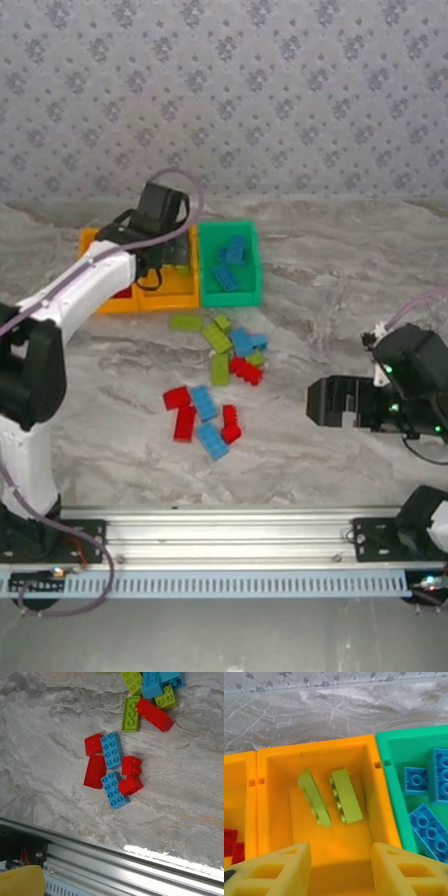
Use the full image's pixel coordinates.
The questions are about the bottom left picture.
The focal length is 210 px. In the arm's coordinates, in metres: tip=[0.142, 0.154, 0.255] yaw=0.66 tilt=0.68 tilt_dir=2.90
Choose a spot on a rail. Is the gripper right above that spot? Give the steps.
Rail: pixel (148, 879)
Spot straight below the gripper: (218, 828)
Error right in the picture ≈ -0.120 m
Error up in the picture ≈ -0.091 m
Picture right, in the arm's axes = (cos(yaw), sin(yaw)) = (cos(0.66), sin(0.66)) = (0.790, 0.613)
Picture up, in the arm's axes = (-sin(yaw), cos(yaw)) = (-0.613, 0.790)
Move = error right · picture right + error up · picture up = -0.120 · (0.790, 0.613) + (-0.091) · (-0.613, 0.790) = (-0.039, -0.145) m
Goal = tip + move = (0.142, 0.154) + (-0.039, -0.145) = (0.103, 0.009) m
Length of the move = √((-0.039)² + (-0.145)²) = 0.150 m
Lined up (within 0.02 m)? 0.150 ≥ 0.02, so no
